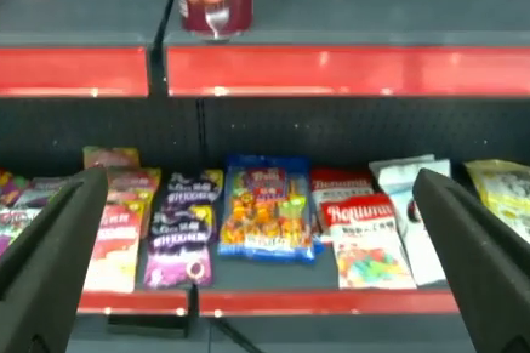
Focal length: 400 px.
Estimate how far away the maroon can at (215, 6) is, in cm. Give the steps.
Actual size ≈ 6.1 cm
Endpoints: (180, 6), (252, 6)
Size in the image = 252 − 180 = 72 px
Distance = focal length × actual size / size in the image = 400 × 6.1 / 72 = 33.9 cm
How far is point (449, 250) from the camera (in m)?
0.107
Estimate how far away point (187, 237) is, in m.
0.669
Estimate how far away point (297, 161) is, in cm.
77.5
